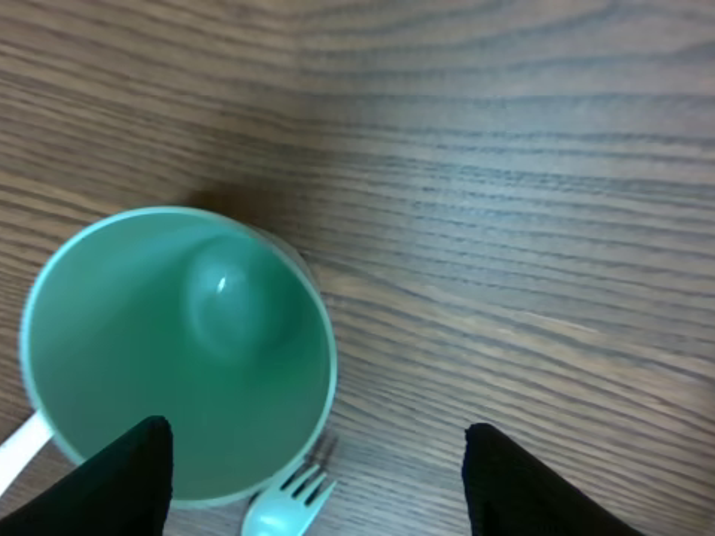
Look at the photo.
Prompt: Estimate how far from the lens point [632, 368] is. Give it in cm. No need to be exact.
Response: About 20 centimeters

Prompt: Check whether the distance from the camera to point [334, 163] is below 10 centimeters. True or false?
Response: False

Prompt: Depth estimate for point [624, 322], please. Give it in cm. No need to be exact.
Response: About 20 centimeters

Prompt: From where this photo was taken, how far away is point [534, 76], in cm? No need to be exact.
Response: About 19 centimeters

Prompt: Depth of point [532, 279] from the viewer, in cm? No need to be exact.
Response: About 20 centimeters

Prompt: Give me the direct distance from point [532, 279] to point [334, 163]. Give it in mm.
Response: About 90 millimeters

